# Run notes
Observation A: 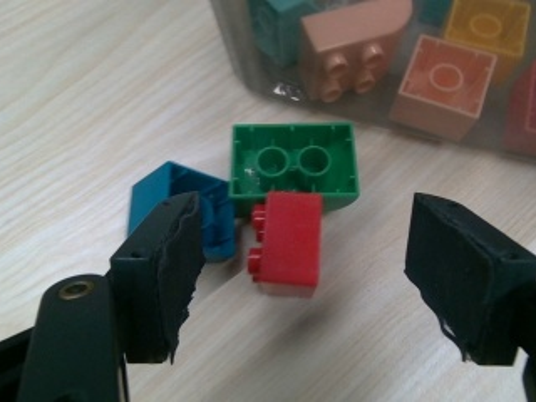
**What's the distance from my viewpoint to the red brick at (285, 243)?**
About 12.1 centimeters.

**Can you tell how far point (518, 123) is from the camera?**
About 13.9 centimeters.

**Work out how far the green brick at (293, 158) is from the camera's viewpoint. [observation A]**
About 14.9 centimeters.

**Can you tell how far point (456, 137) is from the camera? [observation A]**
About 15.7 centimeters.

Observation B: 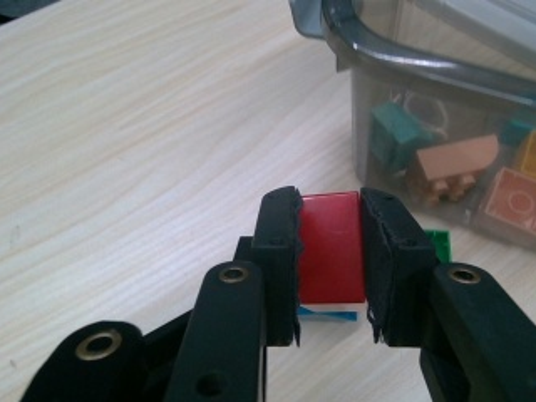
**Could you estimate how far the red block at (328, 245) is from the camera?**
About 10.0 centimeters.

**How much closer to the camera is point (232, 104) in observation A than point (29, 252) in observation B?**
7.0 centimeters.

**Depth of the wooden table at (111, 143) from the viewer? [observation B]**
About 28.0 centimeters.

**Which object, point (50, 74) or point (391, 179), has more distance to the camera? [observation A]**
Point (50, 74).

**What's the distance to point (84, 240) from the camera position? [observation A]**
About 15.9 centimeters.

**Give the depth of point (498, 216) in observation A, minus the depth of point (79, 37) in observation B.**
-18.5 centimeters.

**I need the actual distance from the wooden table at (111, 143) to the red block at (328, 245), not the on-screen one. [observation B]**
About 23.0 centimeters.

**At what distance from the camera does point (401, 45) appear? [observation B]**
About 11.5 centimeters.

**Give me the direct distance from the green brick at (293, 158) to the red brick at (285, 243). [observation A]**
About 4.3 centimeters.

